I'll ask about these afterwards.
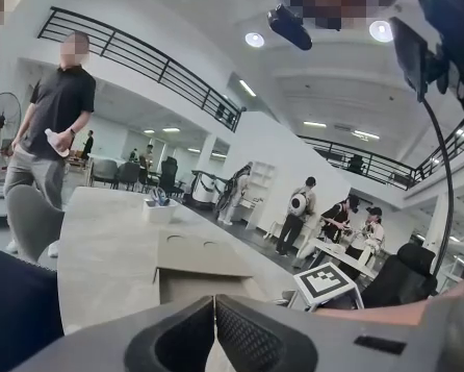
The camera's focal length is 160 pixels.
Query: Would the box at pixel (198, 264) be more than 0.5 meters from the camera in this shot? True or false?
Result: false
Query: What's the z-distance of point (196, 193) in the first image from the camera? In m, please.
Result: 4.39 meters
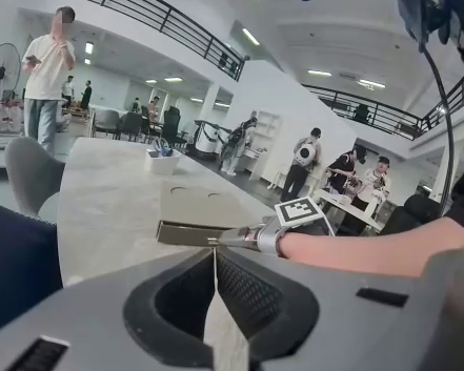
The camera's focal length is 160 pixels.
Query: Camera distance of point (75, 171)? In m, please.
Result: 0.35 meters
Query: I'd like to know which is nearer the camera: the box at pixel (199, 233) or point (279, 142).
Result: the box at pixel (199, 233)
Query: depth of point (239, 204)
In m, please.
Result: 0.49 meters
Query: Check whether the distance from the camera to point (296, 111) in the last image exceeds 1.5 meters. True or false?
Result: true
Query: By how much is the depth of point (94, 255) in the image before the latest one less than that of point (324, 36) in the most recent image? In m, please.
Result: 3.92 meters
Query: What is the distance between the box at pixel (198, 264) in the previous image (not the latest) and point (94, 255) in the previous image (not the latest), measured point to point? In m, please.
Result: 0.25 meters
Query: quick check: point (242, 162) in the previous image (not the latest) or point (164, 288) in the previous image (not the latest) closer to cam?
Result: point (164, 288) in the previous image (not the latest)
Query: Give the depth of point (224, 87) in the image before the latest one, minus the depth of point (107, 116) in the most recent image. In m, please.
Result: 3.02 meters
